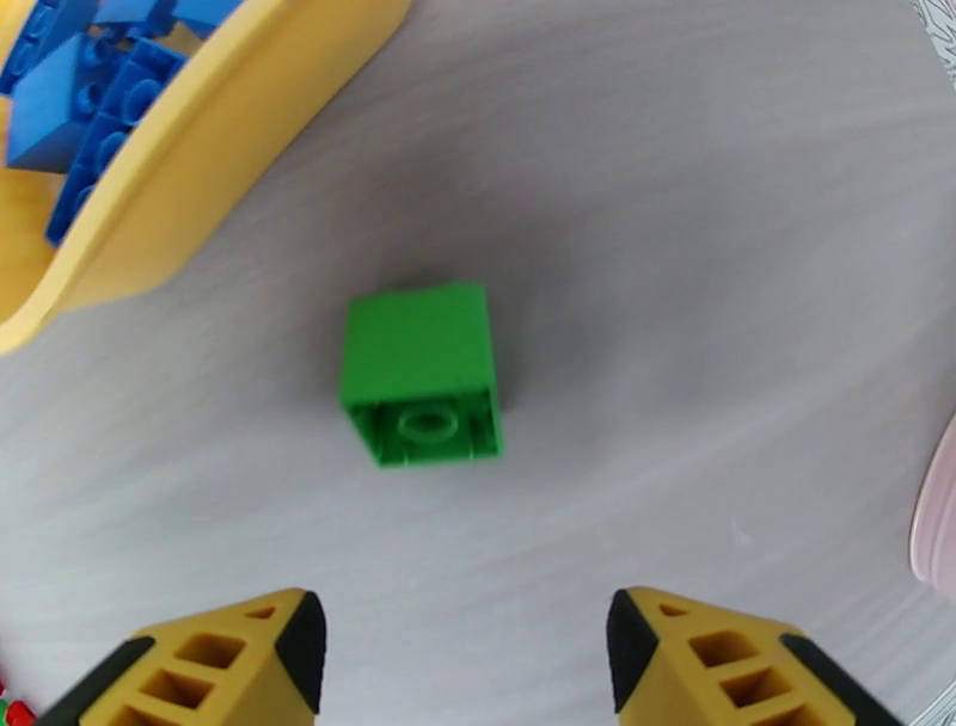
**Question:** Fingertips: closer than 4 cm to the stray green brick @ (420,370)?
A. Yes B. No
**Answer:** B.

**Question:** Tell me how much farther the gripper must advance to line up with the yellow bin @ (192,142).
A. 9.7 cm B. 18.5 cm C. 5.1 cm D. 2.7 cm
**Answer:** D.

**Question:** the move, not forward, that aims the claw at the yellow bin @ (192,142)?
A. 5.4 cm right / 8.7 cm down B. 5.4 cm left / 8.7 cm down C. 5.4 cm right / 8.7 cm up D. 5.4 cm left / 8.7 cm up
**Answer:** D.

